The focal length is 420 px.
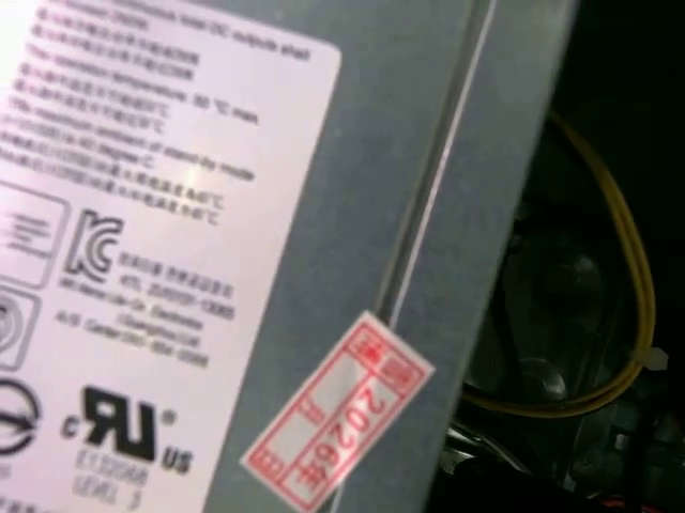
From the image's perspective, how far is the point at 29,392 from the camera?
3.2 centimetres

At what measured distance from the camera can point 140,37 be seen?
3.3 centimetres

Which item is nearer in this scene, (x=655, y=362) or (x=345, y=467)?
(x=345, y=467)

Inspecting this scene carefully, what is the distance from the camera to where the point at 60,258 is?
0.033m

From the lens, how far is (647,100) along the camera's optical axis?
0.309ft

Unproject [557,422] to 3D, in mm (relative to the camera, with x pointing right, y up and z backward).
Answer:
(92, -70, -181)

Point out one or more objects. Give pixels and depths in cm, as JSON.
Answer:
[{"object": "labelled power supply", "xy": [162, 214], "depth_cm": 3.3}]

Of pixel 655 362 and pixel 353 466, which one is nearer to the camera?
pixel 353 466

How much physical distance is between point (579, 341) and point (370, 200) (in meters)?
0.187

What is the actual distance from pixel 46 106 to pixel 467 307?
0.120 ft

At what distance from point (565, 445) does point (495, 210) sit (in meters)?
0.188

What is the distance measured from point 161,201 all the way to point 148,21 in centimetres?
1.4

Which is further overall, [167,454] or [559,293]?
[559,293]

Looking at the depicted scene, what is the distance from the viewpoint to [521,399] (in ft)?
0.598

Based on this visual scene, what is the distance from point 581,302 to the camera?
0.186 metres

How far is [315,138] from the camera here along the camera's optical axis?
1.30 inches

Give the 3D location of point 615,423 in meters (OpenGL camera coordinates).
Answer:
(0.116, -0.069, -0.177)

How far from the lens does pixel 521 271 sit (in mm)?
186
